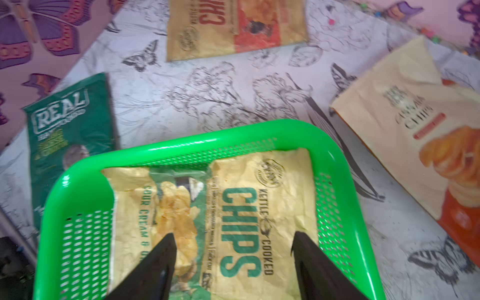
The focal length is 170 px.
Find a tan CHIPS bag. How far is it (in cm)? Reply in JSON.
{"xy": [212, 27], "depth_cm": 33.6}
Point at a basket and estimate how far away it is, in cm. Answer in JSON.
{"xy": [74, 251], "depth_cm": 22.9}
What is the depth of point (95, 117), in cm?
33.0
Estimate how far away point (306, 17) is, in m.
0.338
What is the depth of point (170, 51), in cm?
34.8
